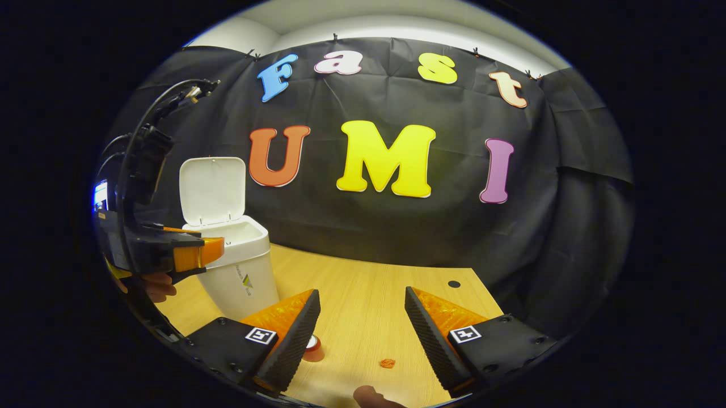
Operator: The white bin at x=238, y=272 and the wooden worktop at x=363, y=306: which is further from the camera?
Robot: The wooden worktop.
Operator: Along the viewing direction, how far away is the surface at x=372, y=145? (Unit: millimetres) No need to be exact.
Robot: 653mm.
Operator: Along the viewing direction, how far away is the surface at x=392, y=217? (Unit: millimetres) No need to be exact.
Robot: 697mm.
Operator: In this picture, how far from the camera is the surface at x=345, y=209? (Unit: millimetres) No need to be exact.
Robot: 716mm.
Operator: Need depth of the surface at x=469, y=219 from the camera. (Unit: millimetres) No need to be exact.
Robot: 652mm.
Operator: Could you work out the distance between the white bin at x=238, y=272 and the wooden worktop at x=363, y=306? (Unit: millimetres) No need to be exact.
Robot: 363mm.
Operator: Using depth, how far is the surface at x=357, y=230 from the surface at x=372, y=145? (Unit: millimetres) No need to be exact.
Robot: 386mm.
